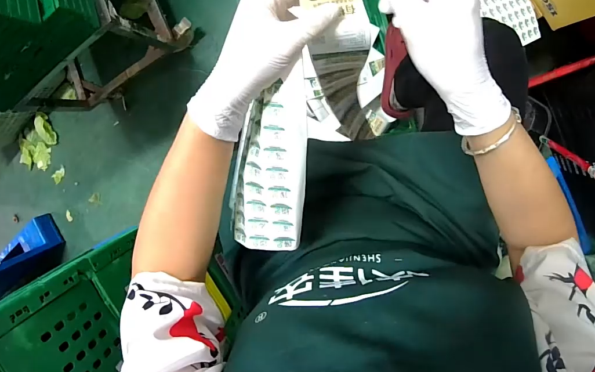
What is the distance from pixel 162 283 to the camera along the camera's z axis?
32.1 cm

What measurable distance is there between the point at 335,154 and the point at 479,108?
277mm

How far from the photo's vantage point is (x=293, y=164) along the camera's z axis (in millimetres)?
330

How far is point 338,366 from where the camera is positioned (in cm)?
20.9

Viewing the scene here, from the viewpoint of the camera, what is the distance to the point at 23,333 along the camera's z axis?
10.59 inches

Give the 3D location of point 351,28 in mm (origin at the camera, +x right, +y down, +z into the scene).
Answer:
(47, -136, 287)

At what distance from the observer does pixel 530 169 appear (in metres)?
0.268

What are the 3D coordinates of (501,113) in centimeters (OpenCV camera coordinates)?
(16.4, -5.6, 25.0)

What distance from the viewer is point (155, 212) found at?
323 millimetres

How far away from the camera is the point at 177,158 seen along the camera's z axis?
11.94 inches

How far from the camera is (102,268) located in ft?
1.478

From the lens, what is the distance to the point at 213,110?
0.922 feet

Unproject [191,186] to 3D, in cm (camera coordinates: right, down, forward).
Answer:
(-9.4, 0.1, 30.7)
